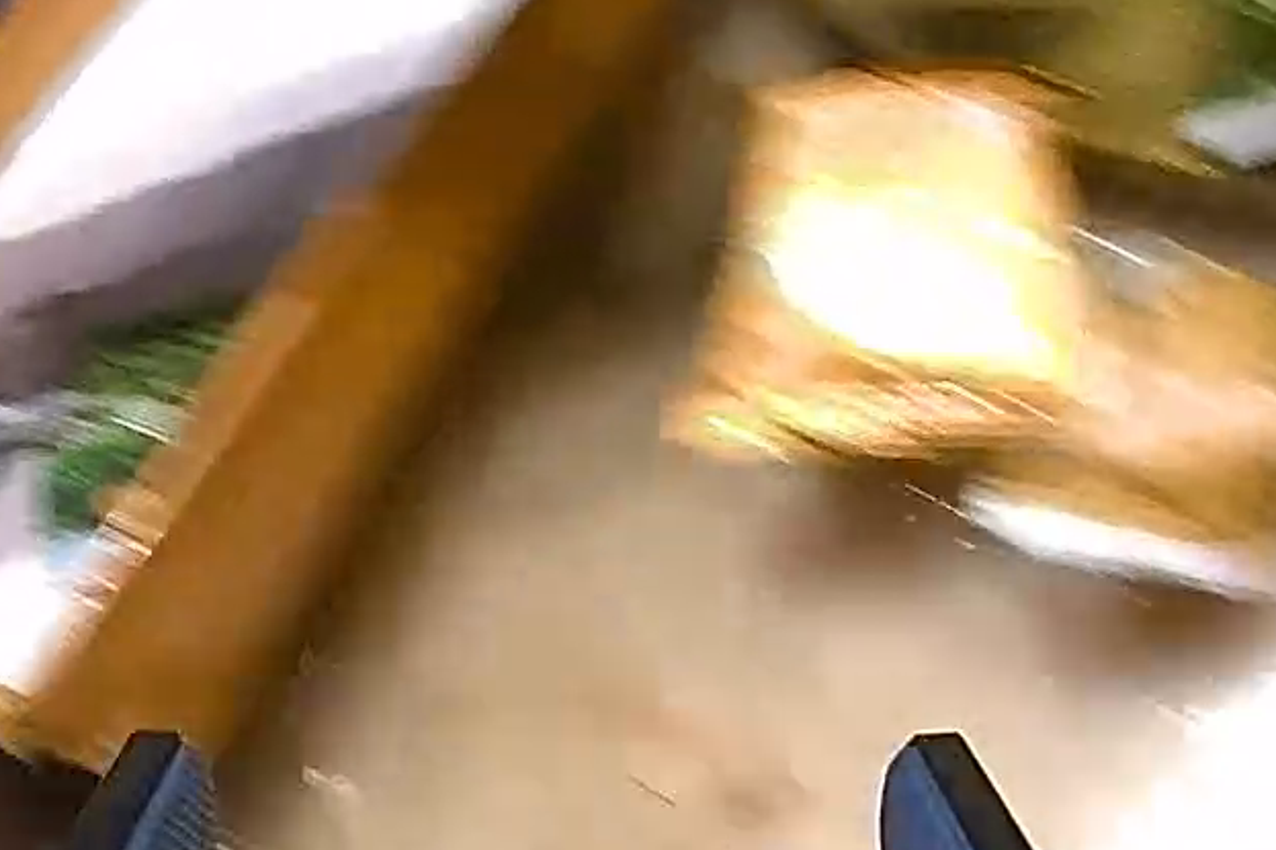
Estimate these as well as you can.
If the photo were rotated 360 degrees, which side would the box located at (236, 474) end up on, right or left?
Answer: left
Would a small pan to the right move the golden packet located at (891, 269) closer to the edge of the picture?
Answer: no
